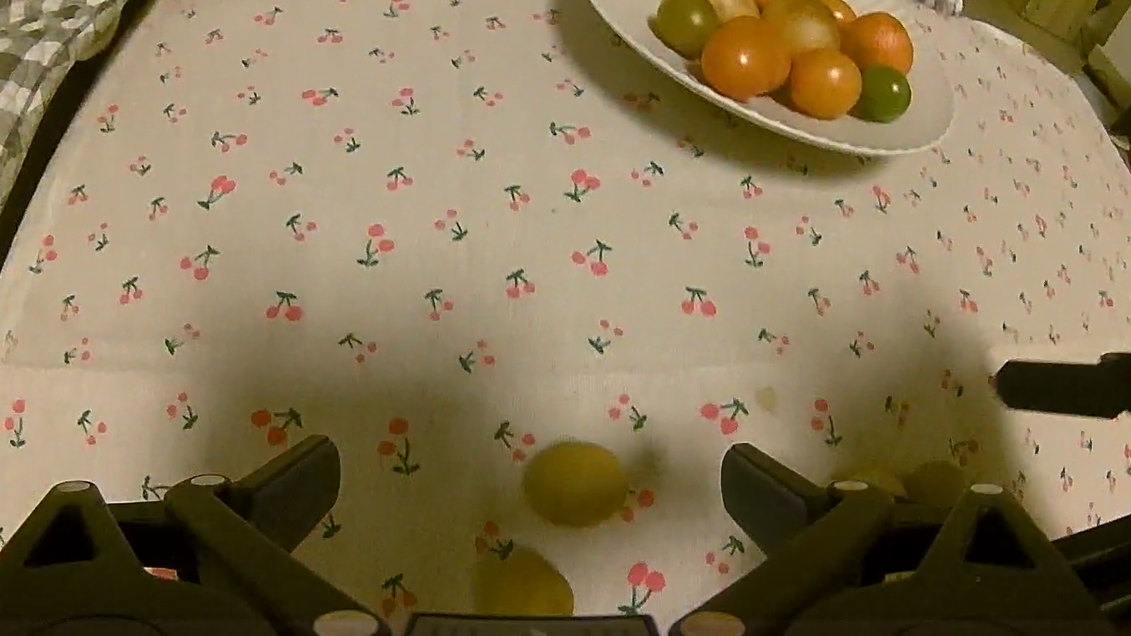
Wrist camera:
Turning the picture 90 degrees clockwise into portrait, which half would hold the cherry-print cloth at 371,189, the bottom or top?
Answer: top
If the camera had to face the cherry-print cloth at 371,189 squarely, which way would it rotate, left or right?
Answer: left
